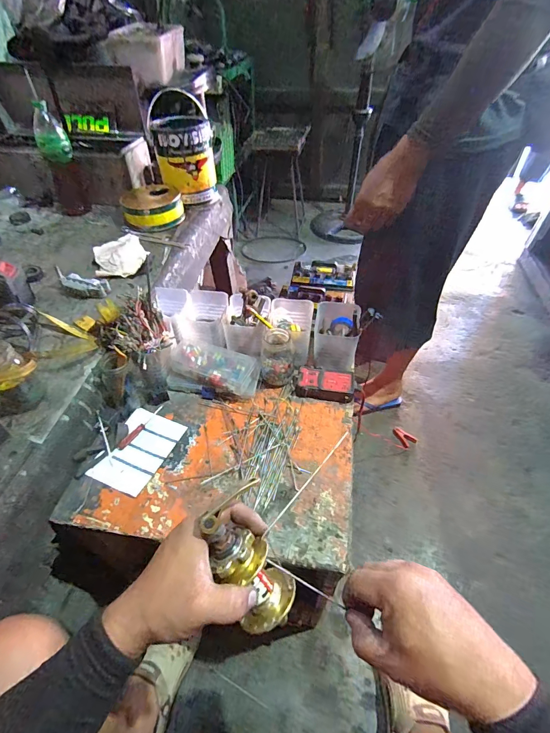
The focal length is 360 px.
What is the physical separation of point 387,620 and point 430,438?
98.1cm

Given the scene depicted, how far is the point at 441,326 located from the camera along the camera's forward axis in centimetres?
154.7

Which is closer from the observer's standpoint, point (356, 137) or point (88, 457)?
point (88, 457)

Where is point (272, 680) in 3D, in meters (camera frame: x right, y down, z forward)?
(-0.004, 0.664, 0.753)

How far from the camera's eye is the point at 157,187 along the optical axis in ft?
3.437

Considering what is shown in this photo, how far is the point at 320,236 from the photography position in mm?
2083

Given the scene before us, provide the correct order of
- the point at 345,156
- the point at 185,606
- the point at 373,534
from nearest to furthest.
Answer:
1. the point at 185,606
2. the point at 373,534
3. the point at 345,156

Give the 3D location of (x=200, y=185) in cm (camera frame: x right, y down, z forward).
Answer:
(-22.0, -53.2, 105.1)

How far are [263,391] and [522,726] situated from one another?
0.519 metres

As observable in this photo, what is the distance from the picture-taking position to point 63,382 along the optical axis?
61.0 centimetres

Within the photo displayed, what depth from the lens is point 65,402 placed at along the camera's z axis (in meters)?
0.582

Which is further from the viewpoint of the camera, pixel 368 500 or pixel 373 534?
pixel 368 500

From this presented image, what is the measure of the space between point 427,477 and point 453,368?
1.626ft

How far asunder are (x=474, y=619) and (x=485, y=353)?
1314 mm

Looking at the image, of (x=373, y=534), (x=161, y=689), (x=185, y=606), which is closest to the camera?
(x=185, y=606)

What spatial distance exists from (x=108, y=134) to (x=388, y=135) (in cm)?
92.0

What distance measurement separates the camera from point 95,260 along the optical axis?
874mm

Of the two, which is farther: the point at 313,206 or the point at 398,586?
the point at 313,206

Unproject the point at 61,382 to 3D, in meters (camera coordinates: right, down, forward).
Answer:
(-0.365, 0.027, 0.610)

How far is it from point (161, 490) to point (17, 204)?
3.359 ft

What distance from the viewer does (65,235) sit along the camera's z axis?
972 mm

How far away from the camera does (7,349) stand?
51.0 cm

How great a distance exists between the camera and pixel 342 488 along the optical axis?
1.804 feet
